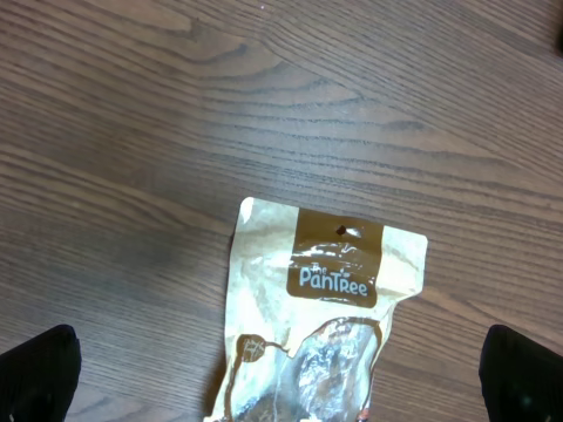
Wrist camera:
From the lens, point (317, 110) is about 28.0 centimetres away.
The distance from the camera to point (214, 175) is 27.5 centimetres.
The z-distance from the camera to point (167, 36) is 25.4 centimetres.
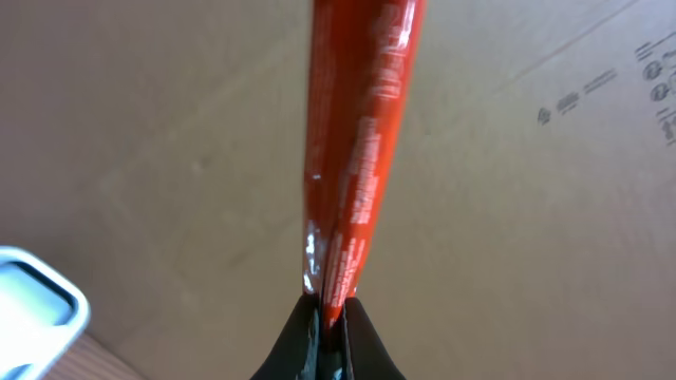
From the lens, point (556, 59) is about 30.8 centimetres away.
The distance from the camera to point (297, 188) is 33.8 centimetres.
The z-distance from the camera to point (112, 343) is 36.7 centimetres.
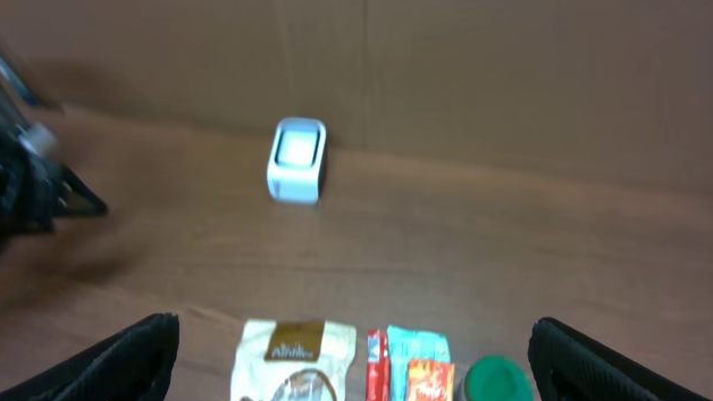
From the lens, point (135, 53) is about 70.0 centimetres away.
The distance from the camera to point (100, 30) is 67.6 centimetres.
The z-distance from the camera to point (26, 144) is 43.9 centimetres.
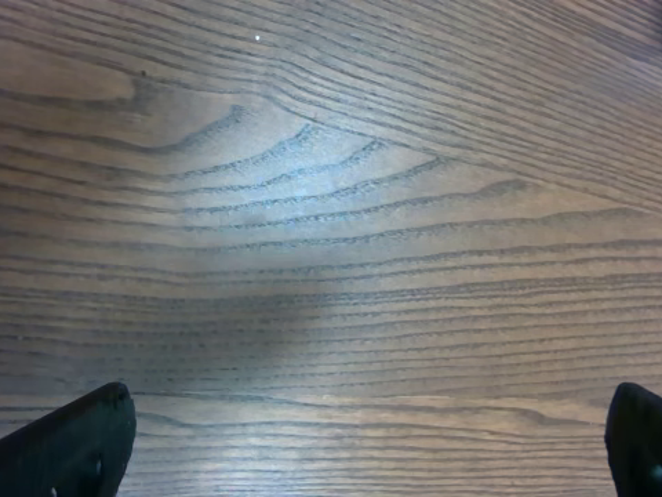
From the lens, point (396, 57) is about 19.8 centimetres away.
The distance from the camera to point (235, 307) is 19.1 centimetres.
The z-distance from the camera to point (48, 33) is 16.0 centimetres.
